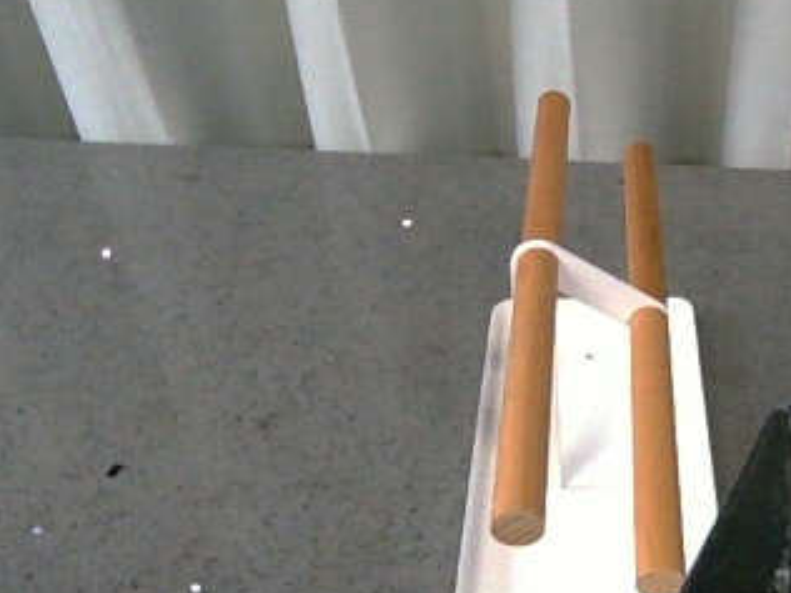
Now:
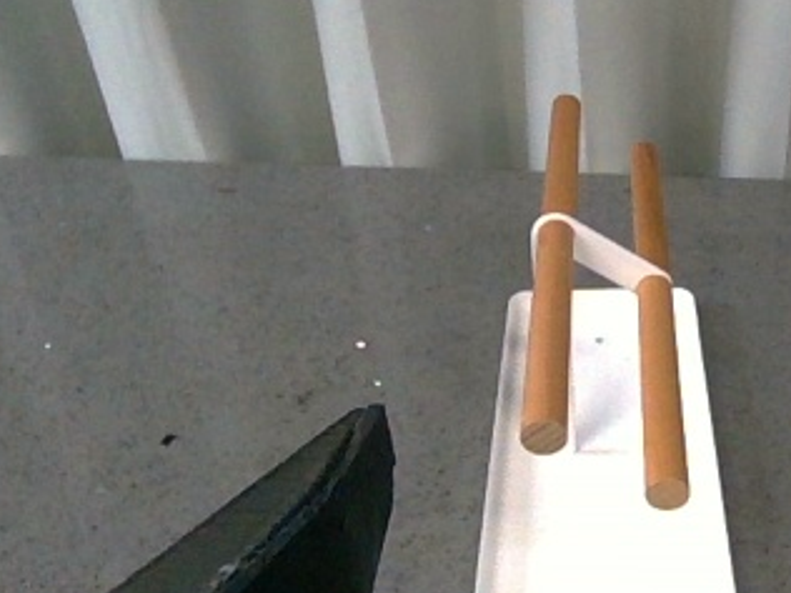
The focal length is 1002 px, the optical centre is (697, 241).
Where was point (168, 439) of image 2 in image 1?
[115, 469]
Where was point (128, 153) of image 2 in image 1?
[86, 135]
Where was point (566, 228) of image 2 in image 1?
[550, 258]
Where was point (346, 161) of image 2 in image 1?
[320, 145]
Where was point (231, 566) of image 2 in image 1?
on the gripper
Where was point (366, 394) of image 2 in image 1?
[335, 417]
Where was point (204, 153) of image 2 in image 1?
[166, 136]
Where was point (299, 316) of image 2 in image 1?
[263, 325]
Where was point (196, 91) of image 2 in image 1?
[157, 70]
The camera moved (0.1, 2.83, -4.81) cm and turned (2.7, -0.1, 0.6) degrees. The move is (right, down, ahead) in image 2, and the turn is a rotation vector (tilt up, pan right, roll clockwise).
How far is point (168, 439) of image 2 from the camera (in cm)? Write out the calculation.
Same point in image 1: (115, 469)
Lens distortion: small
Corrected for the turn = (115, 469) rotated by (-2.7, 0.1, -0.6) degrees = (113, 525)
Shift in y = 525 − 439 = 86 px
Pixels from centre = 525 − 241 = 284 px
Depth = (focal length × move down − pixels from centre × move ahead) ÷ shift = (1002 × 2.83 − 284 × (-4.81)) ÷ 86 = (2835.66 − (-1366.04)) ÷ 86 = 4201.7 ÷ 86 = 48.9 cm
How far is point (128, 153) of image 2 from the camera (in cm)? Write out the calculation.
Same point in image 1: (86, 135)
Lens distortion: small
Corrected for the turn = (86, 135) rotated by (-2.7, 0.1, -0.6) degrees = (90, 189)
Shift in x = 90 − 128 = -38 px
Pixels from centre = 90 − 697 = -607 px
Depth = (focal length × move right − pixels from centre × move ahead) ÷ shift = (1002 × 0.1 − (-607) × (-4.81)) ÷ (-38) = (100.2 − 2919.67) ÷ (-38) = -2819.47 ÷ (-38) = 74.2 cm
